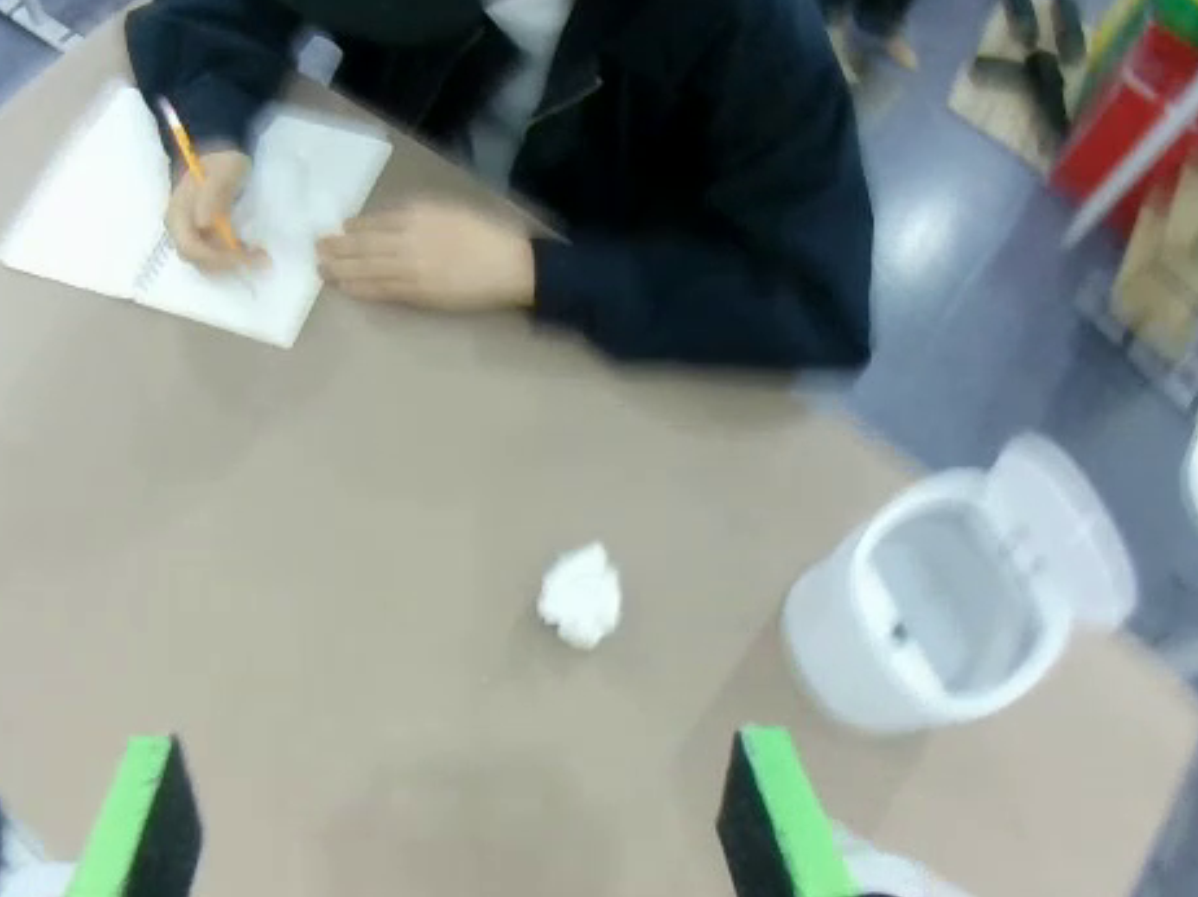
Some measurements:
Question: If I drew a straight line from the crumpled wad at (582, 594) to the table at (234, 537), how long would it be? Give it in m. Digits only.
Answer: 0.241

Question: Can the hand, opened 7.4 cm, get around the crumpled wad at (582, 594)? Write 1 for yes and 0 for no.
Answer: 1

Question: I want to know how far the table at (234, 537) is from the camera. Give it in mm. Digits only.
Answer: 628

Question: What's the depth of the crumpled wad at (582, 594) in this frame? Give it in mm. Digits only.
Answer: 601

